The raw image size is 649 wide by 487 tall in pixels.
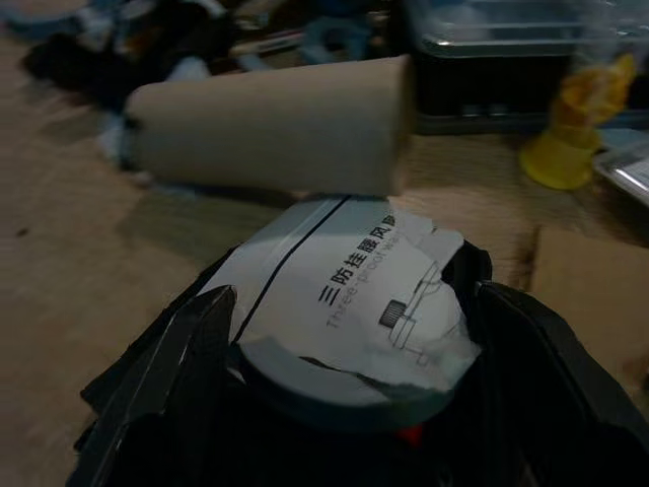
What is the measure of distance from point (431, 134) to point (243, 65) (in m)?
0.11

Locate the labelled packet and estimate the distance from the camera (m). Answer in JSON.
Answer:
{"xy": [355, 275], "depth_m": 0.112}

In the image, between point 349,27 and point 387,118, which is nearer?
point 387,118

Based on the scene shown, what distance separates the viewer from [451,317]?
0.335 feet

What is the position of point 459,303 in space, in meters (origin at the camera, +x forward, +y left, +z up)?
(0.109, -0.036, -0.017)

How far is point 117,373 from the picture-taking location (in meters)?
0.11

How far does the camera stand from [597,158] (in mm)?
180

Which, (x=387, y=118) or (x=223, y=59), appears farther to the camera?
(x=223, y=59)

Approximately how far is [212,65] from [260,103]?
0.10 metres

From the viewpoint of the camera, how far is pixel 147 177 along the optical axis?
20.6 cm

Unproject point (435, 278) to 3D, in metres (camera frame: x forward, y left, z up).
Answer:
(0.109, -0.030, -0.011)

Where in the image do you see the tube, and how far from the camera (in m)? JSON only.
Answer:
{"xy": [275, 122], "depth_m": 0.141}

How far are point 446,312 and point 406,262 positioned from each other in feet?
0.06

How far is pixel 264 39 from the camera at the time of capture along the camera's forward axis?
0.24m

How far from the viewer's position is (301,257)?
0.12 m

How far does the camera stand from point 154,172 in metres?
0.19

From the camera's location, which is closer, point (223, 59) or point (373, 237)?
point (373, 237)

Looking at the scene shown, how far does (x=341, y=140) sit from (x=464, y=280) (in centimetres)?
5.8

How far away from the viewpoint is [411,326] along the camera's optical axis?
0.325 feet
